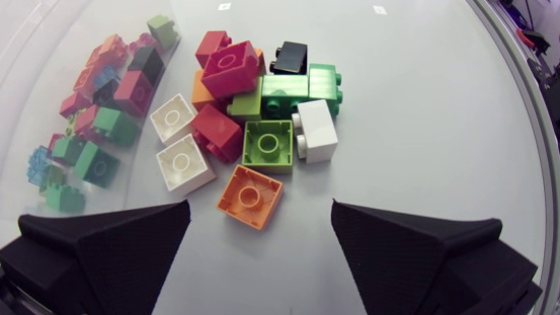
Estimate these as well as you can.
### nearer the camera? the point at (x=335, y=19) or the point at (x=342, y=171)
the point at (x=342, y=171)

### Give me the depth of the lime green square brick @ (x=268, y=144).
15.4 cm

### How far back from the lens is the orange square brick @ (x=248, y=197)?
14.1 cm

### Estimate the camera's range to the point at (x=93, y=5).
8.6 cm

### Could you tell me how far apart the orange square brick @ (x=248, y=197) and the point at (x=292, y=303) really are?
7.9 cm

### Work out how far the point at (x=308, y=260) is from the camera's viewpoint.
14.1 cm

